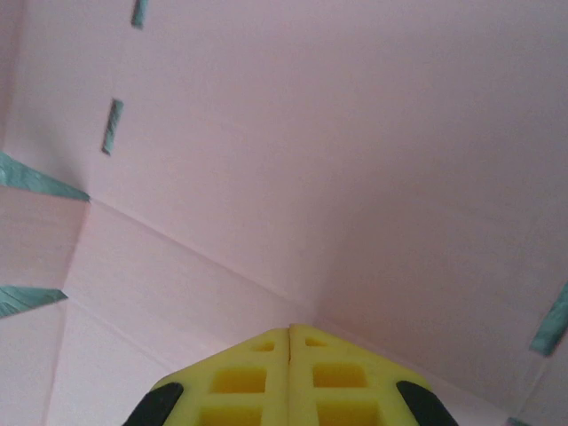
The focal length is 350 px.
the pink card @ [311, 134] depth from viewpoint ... 98 mm
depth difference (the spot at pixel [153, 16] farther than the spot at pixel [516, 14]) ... 35 mm
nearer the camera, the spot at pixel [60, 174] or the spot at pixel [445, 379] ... the spot at pixel [445, 379]
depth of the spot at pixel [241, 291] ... 110 mm
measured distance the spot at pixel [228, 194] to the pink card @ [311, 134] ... 32 mm
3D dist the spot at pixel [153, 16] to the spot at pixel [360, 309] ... 115 mm
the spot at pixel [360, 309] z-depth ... 97 mm
